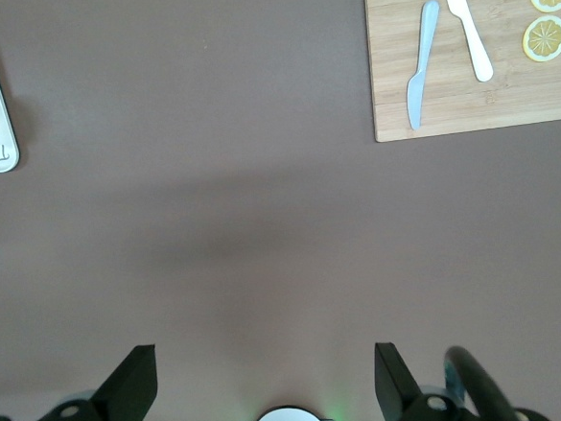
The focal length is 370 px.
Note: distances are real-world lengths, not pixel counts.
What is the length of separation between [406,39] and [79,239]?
611 millimetres

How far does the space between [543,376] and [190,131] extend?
2.447 feet

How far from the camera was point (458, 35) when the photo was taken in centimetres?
51.7

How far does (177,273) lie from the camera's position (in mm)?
644

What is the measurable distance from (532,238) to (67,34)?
790mm

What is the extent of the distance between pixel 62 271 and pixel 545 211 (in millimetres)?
816

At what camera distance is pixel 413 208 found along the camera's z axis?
58.8 centimetres

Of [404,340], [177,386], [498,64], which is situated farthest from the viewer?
[177,386]

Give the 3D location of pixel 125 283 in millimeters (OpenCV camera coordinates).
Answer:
(-273, 128, 655)

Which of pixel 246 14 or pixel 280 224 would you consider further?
pixel 280 224

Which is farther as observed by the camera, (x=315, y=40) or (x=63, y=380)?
(x=63, y=380)

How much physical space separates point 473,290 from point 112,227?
618mm

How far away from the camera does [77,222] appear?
0.63m

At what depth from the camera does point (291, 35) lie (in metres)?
0.54

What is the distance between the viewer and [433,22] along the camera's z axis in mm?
514

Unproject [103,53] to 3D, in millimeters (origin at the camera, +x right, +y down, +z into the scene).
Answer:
(-266, -236, 562)

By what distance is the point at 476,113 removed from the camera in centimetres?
54.1

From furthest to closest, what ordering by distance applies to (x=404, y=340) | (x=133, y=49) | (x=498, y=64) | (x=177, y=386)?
(x=177, y=386)
(x=404, y=340)
(x=133, y=49)
(x=498, y=64)

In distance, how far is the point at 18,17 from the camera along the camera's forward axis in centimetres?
55.8

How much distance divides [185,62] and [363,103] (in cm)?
27.3

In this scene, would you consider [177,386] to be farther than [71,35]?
Yes

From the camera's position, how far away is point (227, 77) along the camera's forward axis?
21.99 inches

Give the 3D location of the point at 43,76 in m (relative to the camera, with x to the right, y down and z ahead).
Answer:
(-0.364, -0.206, 0.577)
